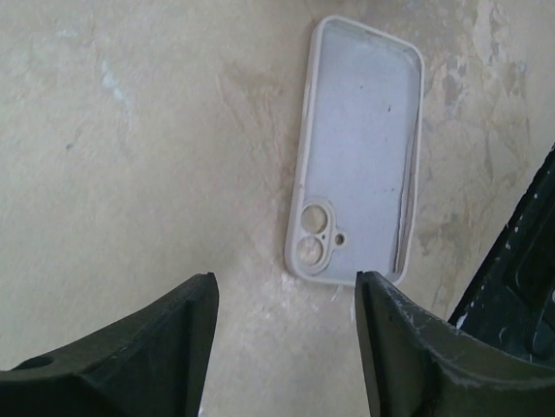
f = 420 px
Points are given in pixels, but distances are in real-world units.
The estimated distance from the spot at (437, 337) to the spot at (447, 186) is 20 centimeters.
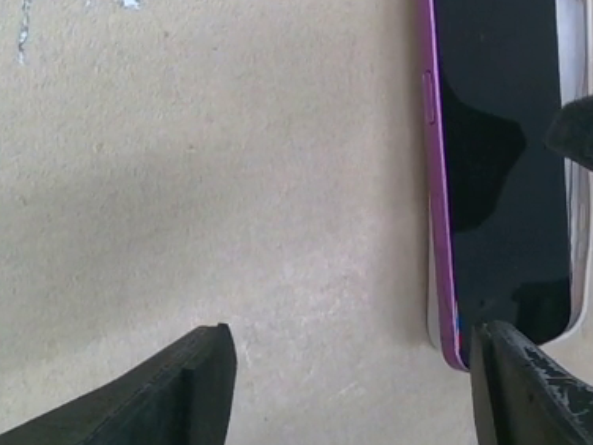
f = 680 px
The estimated distance from the spot at (336, 2) to the spot at (92, 152) is 9 centimeters.
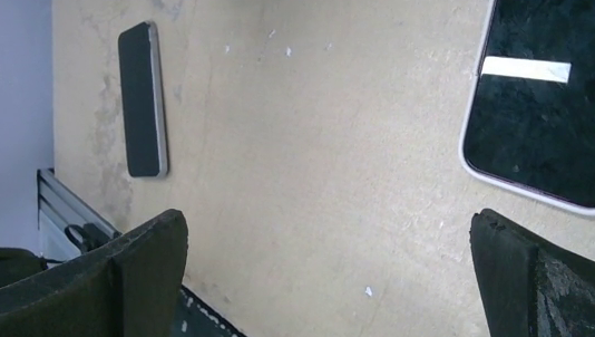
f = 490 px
The estimated distance from the spot at (176, 183) to the spot at (351, 253) is 22 centimeters.
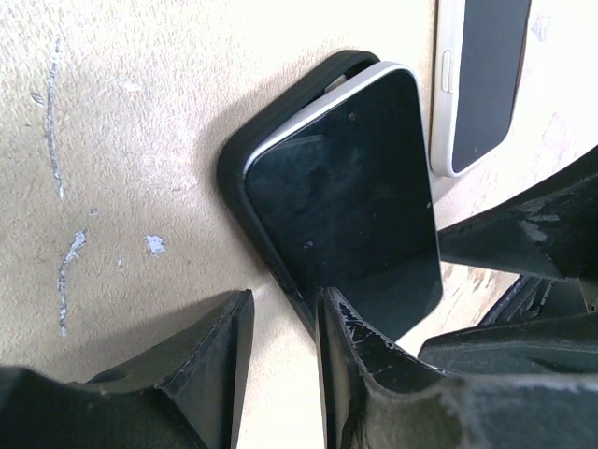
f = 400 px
The estimated distance from the spot at (428, 208) to the spot at (335, 117) is 7 centimeters.
